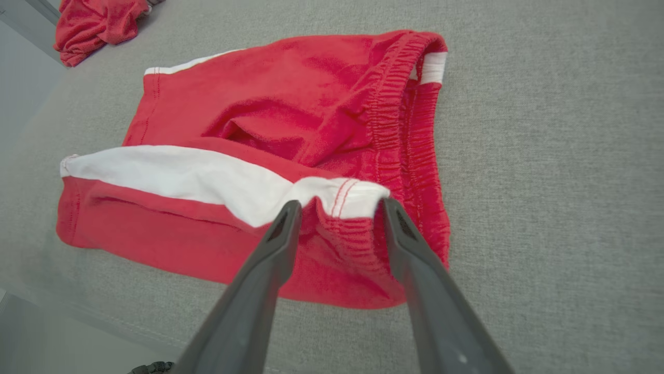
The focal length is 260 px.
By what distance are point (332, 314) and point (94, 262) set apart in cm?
22.7

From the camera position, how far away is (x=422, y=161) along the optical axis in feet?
0.513

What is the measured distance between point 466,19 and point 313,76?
13.2 centimetres

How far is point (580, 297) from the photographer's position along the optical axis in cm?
12.0

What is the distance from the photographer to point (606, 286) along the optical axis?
4.65 inches

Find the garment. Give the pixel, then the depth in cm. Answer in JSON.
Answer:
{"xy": [291, 115], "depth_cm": 18.0}

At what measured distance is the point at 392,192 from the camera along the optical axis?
149 mm

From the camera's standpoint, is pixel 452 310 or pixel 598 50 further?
pixel 598 50

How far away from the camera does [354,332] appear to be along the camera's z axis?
14.7 cm

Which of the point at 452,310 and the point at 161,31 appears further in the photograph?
the point at 161,31

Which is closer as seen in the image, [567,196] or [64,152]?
[567,196]

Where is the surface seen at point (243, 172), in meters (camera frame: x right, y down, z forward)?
(-0.053, -0.008, 0.154)

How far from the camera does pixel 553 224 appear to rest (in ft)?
0.437

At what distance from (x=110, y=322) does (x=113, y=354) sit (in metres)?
0.025

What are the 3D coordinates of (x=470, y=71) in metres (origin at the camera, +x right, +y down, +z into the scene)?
(0.100, -0.082, 0.180)

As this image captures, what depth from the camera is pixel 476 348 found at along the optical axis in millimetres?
55

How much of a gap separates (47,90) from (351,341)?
0.637 m

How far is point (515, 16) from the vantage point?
190mm
